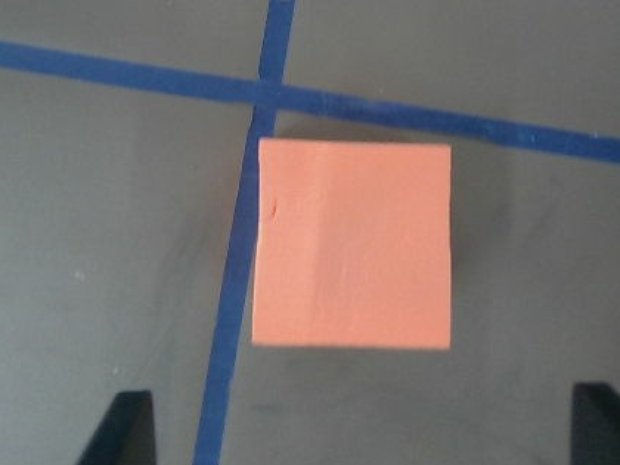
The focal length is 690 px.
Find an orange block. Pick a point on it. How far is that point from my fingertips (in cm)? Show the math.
Where the fingertips would meet: at (358, 402), depth: about 16.0 cm
Orange block: at (355, 250), depth: about 20.6 cm
Ahead = object depth - fingertip depth = 20.6 - 16.0 = 4.6 cm
Right of the fingertips: about 0.3 cm
Down from the fingertips: about -2.9 cm
Total distance = sqrt(ahead^2 + right^2 + down^2) = sqrt(4.6^2 + 0.3^2 + (-2.9)^2) = 5.4 cm
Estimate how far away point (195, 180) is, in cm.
26.0
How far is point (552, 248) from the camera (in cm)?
26.3
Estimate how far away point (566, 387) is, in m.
0.263
